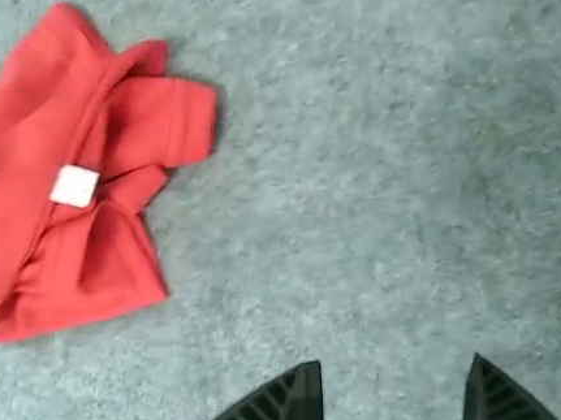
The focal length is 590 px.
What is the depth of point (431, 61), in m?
0.263
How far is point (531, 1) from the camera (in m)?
0.259
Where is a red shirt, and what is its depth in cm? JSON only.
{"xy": [35, 265], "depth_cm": 25.4}
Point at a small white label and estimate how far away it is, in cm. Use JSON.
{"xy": [76, 182], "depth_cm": 23.9}
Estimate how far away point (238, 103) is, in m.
0.273
